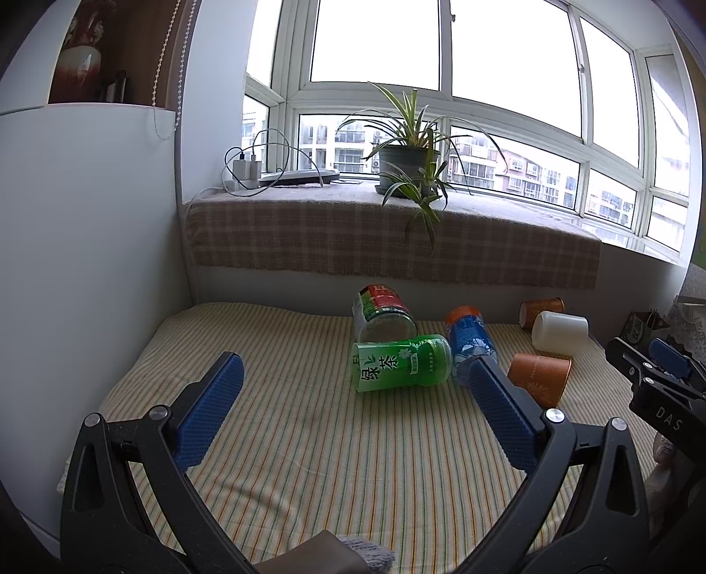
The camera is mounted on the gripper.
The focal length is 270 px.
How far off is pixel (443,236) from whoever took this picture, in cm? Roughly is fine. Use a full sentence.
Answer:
In this image, the depth of pixel (443,236) is roughly 46 centimetres.
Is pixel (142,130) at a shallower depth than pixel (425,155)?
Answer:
yep
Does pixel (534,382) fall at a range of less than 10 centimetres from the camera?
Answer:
nope
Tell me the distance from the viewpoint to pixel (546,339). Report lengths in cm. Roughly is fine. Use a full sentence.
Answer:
Pixel (546,339) sits 36 centimetres from the camera.
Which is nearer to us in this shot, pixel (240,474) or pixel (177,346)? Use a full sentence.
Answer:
Of pixel (240,474) and pixel (177,346), the camera is closer to pixel (240,474).
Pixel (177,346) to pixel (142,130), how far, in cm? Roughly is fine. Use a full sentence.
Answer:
The direct distance between pixel (177,346) and pixel (142,130) works out to 37 centimetres.
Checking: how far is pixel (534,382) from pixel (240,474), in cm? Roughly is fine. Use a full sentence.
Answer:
Pixel (240,474) lies at a distance from pixel (534,382) of about 35 centimetres.
